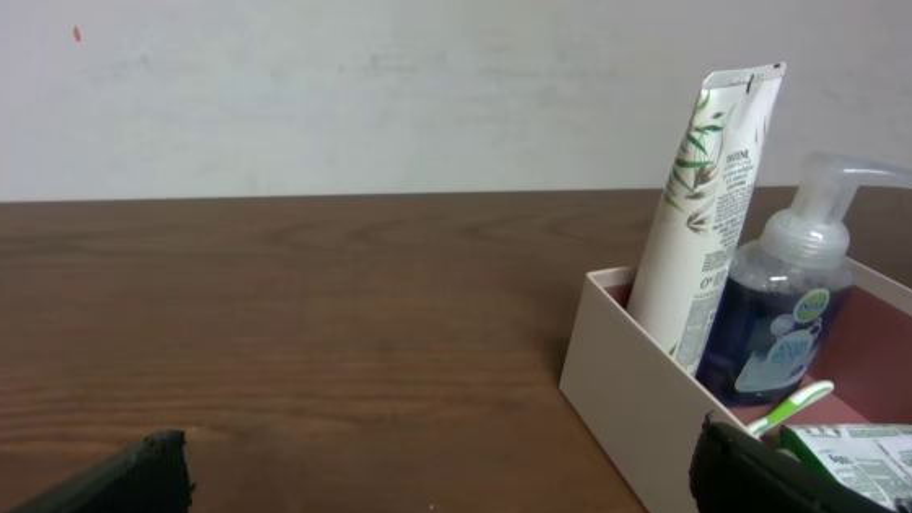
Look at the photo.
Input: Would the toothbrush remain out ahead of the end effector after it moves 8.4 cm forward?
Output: Yep
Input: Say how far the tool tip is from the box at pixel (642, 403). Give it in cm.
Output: 21.1
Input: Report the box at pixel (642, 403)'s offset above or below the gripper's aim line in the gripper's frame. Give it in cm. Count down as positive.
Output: 11.0
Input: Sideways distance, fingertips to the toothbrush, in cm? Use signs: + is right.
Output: 25.2
